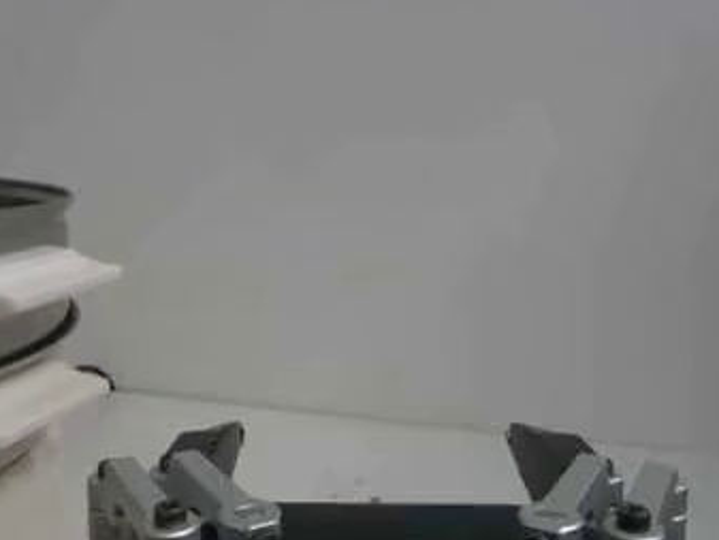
**Question:** Check: point (x=208, y=48) nearer than 0.9 m to camera?
A) Yes B) No
**Answer:** A

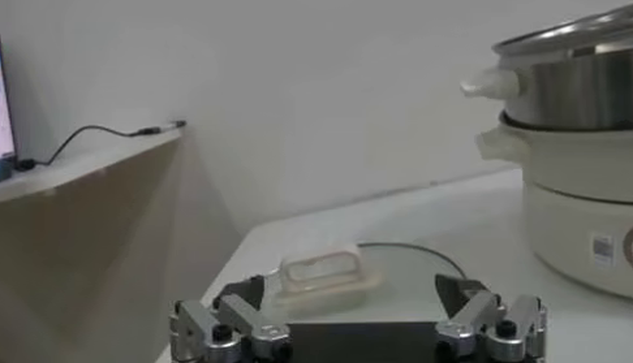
**Question:** Check: point (x=100, y=169) nearer than 1.3 m to camera?
A) Yes B) No
**Answer:** A

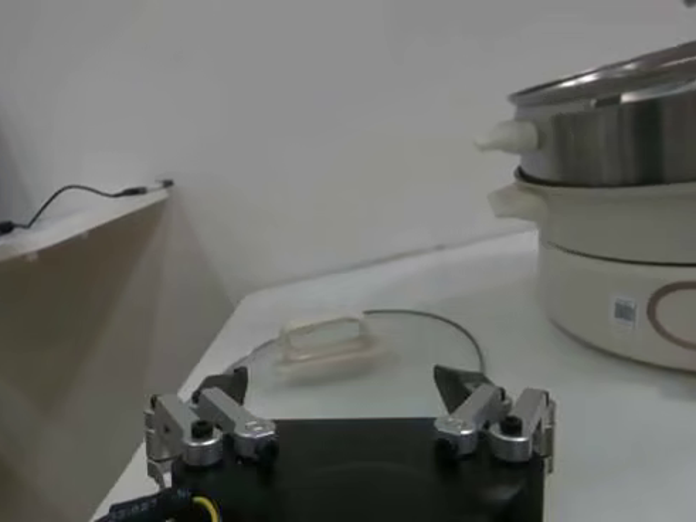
**Question:** Check: point (x=604, y=207) nearer than 0.7 m to camera?
A) No B) Yes
**Answer:** B

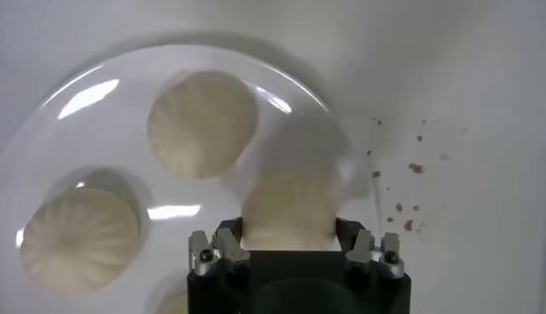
**Question:** Check: point (x=465, y=166) nearer than 0.2 m to camera?
A) Yes B) No
**Answer:** B

